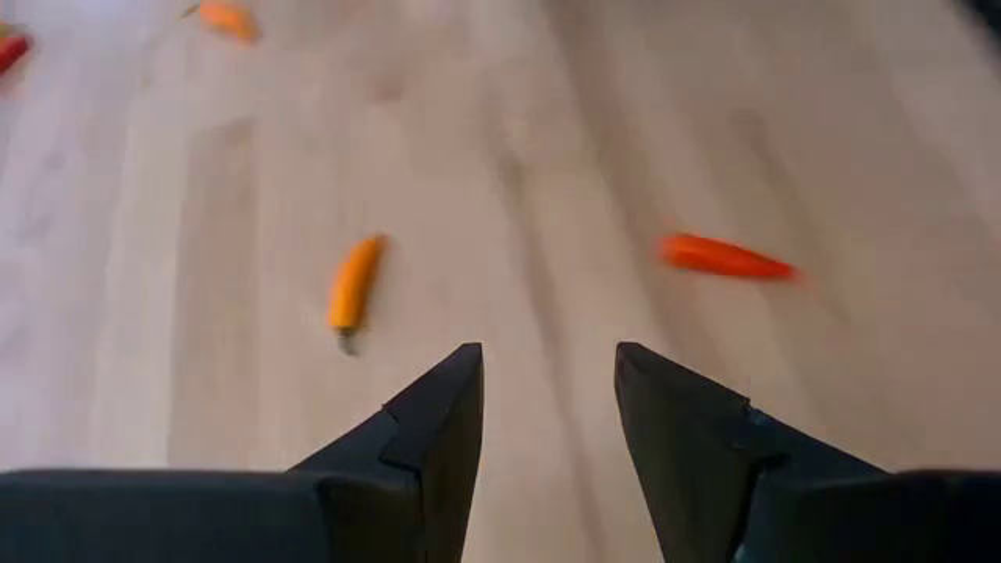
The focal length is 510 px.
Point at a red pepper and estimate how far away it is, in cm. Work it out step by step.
Pixel: (724, 257)
Edge pixels: (659, 246), (796, 270)
Span in pixels = √((796 - 659)² + (270 - 246)²) = 139 px
Actual span ≈ 5.6 cm
Depth = focal length × actual span / span in pixels = 510 × 5.6 / 139 = 20.5 cm
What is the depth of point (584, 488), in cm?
19.7
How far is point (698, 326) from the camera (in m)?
0.211
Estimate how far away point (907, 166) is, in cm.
21.7
